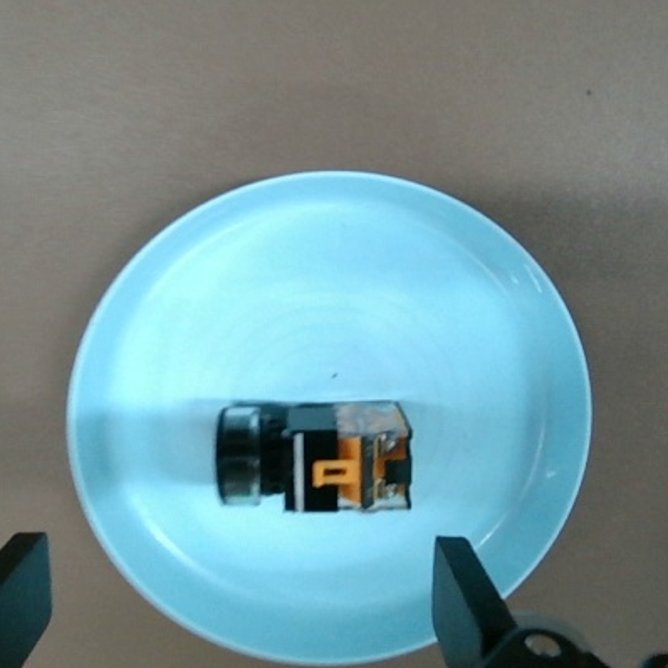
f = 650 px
<question>how far till the fingertips are even with the switch
(Unit: centimeters)</question>
<answer>5.4</answer>
<question>Find the left/right offset of the plate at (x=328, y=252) relative to the tips of the gripper. (Unit: centimeters) Count right as positive.</question>
<answer>2.6</answer>
<question>Should you shift left or right to be lined up with the switch?</question>
<answer>right</answer>
<question>How much does the wrist need to advance for the fingertips to be even with the plate (centimeters)?</question>
<answer>7.3</answer>
<question>Find how much the plate is above or below the end effector axis, per the wrist camera. (Unit: centimeters) Use signs: + is down.</question>
<answer>-8.2</answer>
